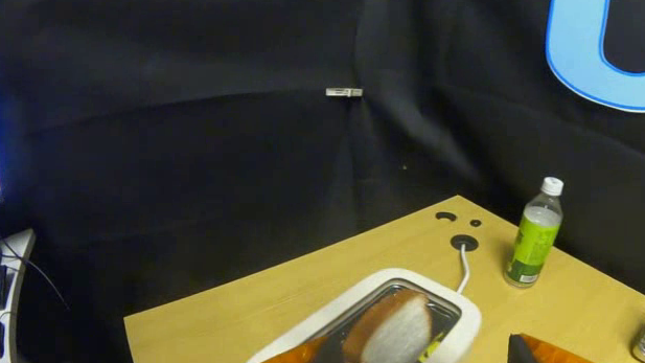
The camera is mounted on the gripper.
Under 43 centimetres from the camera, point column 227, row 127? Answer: No
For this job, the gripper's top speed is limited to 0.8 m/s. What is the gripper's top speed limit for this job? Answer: 0.8 m/s
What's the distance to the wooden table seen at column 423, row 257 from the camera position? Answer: 59.4 centimetres
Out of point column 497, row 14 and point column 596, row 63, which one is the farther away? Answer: Point column 497, row 14
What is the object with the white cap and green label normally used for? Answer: Holding a drink
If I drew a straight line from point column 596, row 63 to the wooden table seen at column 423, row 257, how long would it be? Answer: 54.5 centimetres
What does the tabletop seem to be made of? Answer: Light-coloured wood
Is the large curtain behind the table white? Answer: No, the curtain is black.
